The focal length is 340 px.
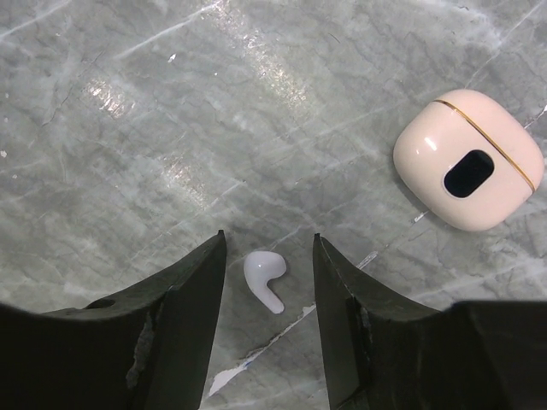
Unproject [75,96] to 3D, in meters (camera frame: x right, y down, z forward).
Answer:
(-0.091, -0.047, 0.148)

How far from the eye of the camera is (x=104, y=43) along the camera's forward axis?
0.144 m

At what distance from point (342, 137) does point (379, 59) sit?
36mm

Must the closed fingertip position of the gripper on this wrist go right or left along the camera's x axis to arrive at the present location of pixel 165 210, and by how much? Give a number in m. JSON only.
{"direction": "left", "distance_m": 0.047}

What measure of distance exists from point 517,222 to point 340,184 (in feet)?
0.269

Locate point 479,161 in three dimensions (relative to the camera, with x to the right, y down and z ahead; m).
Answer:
(0.074, -0.015, 0.123)

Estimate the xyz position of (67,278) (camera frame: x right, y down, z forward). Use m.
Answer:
(-0.102, 0.036, 0.160)

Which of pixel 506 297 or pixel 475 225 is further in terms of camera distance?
pixel 506 297

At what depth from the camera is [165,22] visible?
0.142m

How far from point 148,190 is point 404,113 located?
0.390 feet

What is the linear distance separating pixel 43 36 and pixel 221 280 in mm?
131

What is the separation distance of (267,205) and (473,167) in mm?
84

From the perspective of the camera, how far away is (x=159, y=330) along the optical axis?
0.070 metres

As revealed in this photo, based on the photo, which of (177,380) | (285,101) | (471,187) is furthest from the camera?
(285,101)

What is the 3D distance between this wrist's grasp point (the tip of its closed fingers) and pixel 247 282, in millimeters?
22

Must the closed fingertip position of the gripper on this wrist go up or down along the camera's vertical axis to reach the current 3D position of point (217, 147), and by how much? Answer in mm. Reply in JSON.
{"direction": "up", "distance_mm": 43}

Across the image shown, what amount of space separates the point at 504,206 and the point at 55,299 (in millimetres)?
204

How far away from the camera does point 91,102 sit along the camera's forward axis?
0.148 m

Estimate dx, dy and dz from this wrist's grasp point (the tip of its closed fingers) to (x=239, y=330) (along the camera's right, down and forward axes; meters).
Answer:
(-0.014, 0.043, 0.012)

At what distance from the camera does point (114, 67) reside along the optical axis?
5.74 inches

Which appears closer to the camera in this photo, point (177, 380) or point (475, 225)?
point (177, 380)

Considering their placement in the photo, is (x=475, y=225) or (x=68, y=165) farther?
(x=68, y=165)

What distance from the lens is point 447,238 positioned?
15.2 cm

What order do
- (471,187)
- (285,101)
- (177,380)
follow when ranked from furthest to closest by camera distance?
1. (285,101)
2. (471,187)
3. (177,380)

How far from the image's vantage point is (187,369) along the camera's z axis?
0.297 ft

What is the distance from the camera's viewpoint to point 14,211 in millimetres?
156

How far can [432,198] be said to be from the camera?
0.131 metres
